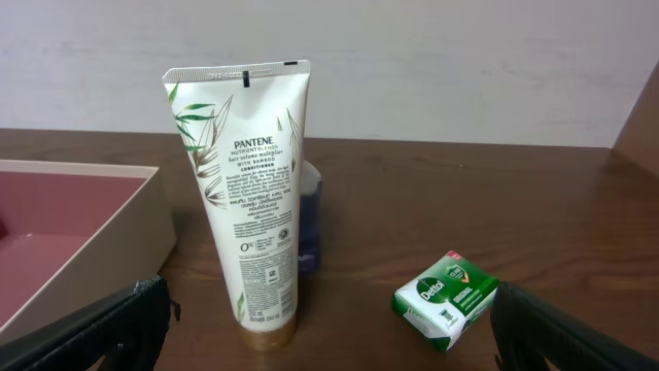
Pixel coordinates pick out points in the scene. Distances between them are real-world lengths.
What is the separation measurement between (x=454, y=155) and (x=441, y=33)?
199mm

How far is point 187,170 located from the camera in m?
0.498

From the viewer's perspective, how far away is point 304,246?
318mm

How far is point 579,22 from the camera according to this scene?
509 millimetres

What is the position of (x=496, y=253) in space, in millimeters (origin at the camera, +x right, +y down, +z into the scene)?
(188, 76, 368)

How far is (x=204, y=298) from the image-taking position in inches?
11.83

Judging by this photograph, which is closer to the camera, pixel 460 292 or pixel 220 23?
pixel 460 292

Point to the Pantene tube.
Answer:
[247, 206]

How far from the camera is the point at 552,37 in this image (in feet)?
1.710

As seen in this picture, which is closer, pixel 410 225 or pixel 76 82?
pixel 410 225

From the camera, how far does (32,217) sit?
1.152 ft

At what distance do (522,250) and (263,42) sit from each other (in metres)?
0.464

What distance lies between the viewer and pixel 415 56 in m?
0.537

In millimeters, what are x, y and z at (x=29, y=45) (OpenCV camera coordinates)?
(-478, -222, 533)

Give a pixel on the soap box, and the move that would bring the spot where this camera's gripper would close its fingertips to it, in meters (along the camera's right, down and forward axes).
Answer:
(444,299), offset (0.097, 0.060, 0.179)

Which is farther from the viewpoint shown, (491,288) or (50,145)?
(50,145)

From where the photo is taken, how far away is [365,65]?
1.790 ft

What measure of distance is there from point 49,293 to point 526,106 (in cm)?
67.2

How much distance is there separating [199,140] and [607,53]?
25.90 inches
